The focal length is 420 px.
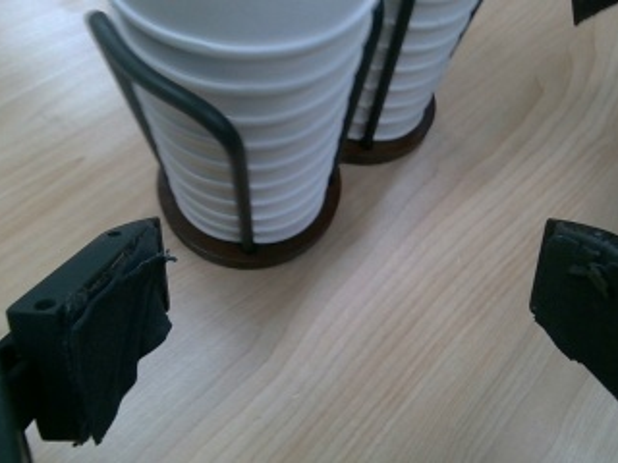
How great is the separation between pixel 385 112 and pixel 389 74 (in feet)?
0.112

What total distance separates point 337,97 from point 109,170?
0.164 m

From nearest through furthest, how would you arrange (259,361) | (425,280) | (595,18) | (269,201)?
(269,201) < (259,361) < (425,280) < (595,18)

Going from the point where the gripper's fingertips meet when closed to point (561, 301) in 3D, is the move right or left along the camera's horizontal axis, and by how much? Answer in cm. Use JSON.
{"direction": "right", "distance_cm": 4.2}

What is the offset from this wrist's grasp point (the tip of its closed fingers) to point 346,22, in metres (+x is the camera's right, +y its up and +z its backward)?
(0.002, 0.063, -0.010)

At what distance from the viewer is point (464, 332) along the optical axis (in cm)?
22.9

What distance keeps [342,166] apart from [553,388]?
172mm

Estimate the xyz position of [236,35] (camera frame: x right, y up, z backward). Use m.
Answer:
(-0.019, 0.051, -0.109)

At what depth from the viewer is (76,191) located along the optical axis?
9.58 inches

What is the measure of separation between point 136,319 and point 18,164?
223mm

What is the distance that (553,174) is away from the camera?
28.7 cm

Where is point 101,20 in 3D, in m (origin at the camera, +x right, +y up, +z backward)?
(-0.062, 0.063, -0.124)

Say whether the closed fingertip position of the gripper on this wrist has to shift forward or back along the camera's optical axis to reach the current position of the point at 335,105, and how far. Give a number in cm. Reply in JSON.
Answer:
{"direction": "forward", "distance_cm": 4.5}

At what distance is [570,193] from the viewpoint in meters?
0.281

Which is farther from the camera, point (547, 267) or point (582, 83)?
point (582, 83)

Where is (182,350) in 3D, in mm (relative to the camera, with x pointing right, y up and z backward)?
(-63, -59, -209)

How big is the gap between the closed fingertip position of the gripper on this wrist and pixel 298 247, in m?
0.119

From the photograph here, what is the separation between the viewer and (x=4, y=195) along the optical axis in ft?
0.779

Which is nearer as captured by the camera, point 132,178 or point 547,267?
point 547,267

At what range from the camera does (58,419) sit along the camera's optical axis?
66mm

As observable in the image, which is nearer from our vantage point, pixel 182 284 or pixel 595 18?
pixel 182 284

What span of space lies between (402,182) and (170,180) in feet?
0.474

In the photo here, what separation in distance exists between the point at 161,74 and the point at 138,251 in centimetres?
6.1

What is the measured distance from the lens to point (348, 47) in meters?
0.131

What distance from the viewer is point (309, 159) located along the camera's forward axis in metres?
0.175

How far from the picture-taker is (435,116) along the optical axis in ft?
0.984

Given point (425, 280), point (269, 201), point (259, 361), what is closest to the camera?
point (269, 201)
